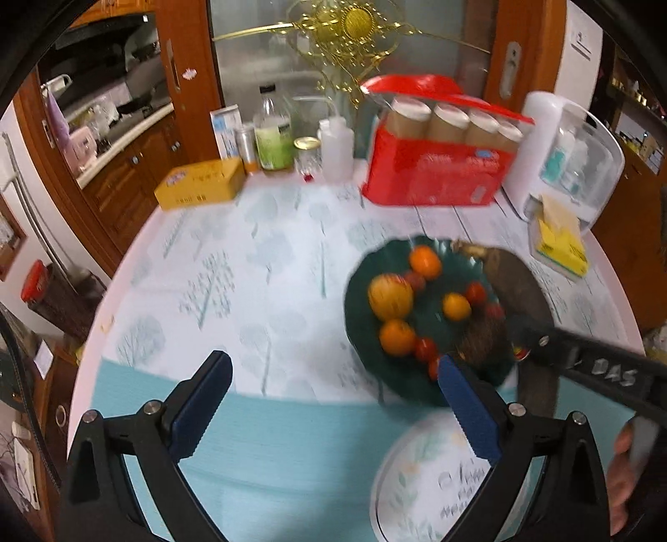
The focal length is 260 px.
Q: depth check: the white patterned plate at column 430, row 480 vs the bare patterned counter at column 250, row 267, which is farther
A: the bare patterned counter
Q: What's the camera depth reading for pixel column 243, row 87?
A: 421 millimeters
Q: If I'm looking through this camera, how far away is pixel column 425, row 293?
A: 323 millimeters
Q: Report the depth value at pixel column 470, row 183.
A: 389 millimeters
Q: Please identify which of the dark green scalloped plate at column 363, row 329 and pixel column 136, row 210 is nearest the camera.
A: the dark green scalloped plate at column 363, row 329
